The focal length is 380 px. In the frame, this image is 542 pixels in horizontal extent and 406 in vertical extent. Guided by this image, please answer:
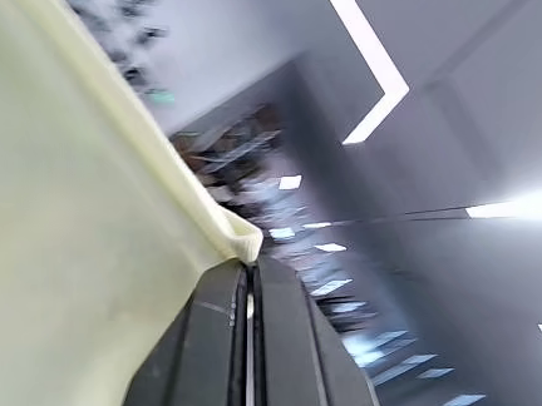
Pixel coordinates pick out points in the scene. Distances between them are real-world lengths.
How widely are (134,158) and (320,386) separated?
70 mm

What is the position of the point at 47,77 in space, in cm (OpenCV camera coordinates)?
(-5.7, -3.2, 9.9)

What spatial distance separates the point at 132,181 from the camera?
0.324ft

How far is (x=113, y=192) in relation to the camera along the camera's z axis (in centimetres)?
10.2

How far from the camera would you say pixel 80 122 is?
0.328 ft

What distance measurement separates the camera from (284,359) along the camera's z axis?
6.1 centimetres

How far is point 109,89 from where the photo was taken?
93mm

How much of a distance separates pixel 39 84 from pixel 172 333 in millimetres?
77

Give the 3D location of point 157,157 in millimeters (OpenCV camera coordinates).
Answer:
(-28, -11, 93)

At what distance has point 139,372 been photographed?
2.36 inches

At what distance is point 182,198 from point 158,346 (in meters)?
0.039

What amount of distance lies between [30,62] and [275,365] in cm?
9.6

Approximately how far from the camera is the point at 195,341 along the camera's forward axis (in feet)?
0.208

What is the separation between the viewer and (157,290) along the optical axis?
10.1 cm

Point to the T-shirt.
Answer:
(4,247)
